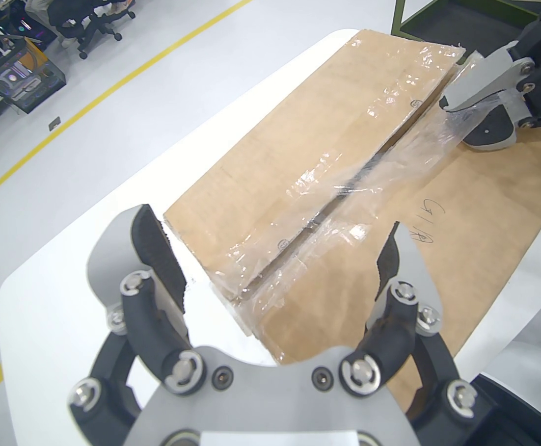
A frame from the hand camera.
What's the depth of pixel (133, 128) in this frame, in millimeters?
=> 1504
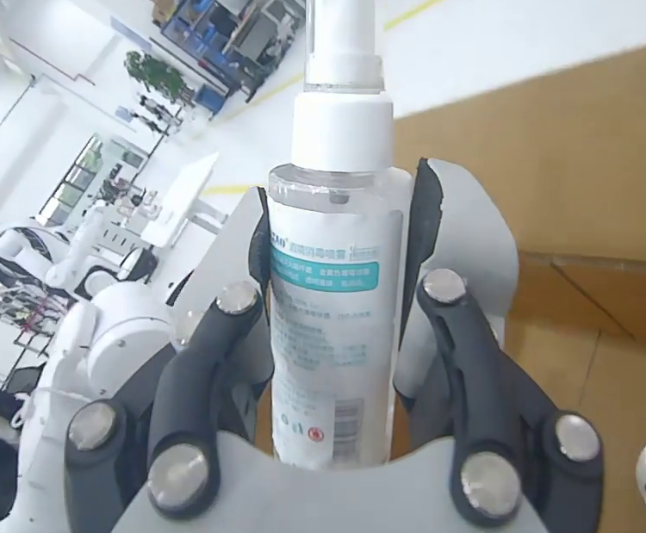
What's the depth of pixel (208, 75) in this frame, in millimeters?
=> 5874
